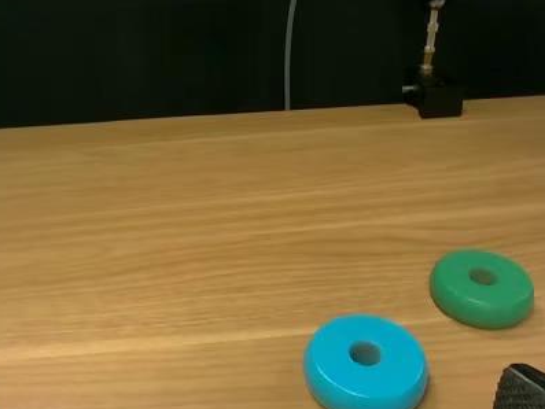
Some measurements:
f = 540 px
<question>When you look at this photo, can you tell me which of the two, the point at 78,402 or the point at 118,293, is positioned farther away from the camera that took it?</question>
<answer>point at 118,293</answer>
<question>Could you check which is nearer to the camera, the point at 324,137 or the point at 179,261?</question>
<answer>point at 179,261</answer>
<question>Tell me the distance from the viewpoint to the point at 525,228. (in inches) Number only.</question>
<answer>16.2</answer>
